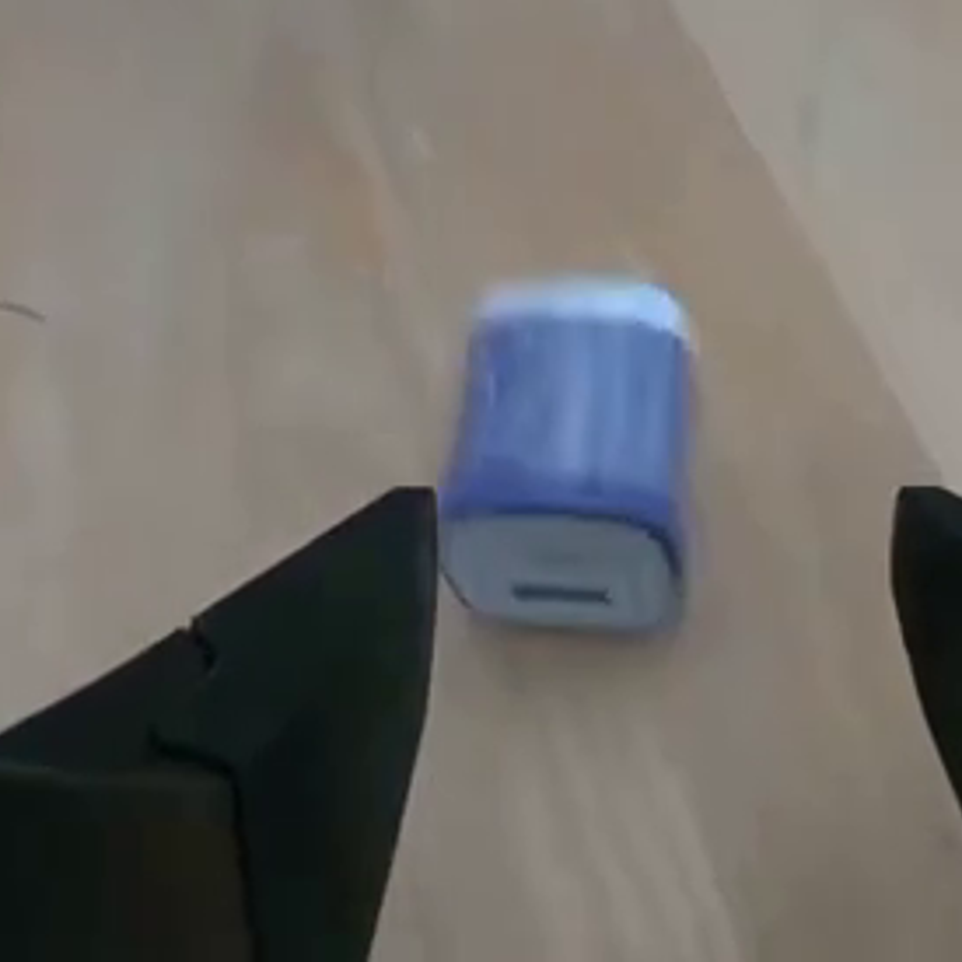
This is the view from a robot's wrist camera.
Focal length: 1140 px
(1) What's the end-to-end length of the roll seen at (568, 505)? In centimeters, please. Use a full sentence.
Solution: The maximum extent of the roll seen at (568, 505) is roughly 4.3 cm.
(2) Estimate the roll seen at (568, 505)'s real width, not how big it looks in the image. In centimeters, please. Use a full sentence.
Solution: The physical width of the roll seen at (568, 505) comes out to 2.7 cm.
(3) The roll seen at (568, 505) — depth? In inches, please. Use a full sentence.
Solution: The z-distance from the camera to the roll seen at (568, 505) is 4.9 in.
